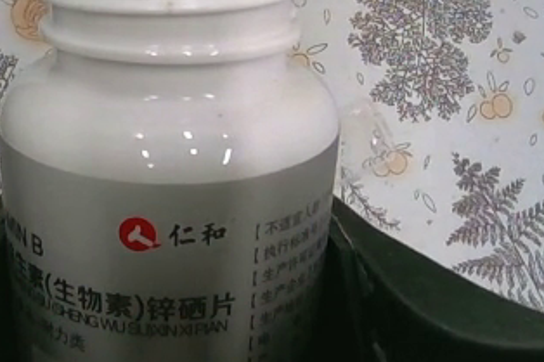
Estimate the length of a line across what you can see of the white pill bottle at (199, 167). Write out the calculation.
Actual span ≈ 4.5 cm
Opposite edges: (2, 167), (335, 167)
Span in pixels = 335 - 2 = 333 px
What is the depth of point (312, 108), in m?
0.091
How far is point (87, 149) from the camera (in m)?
0.082
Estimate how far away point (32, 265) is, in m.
0.092
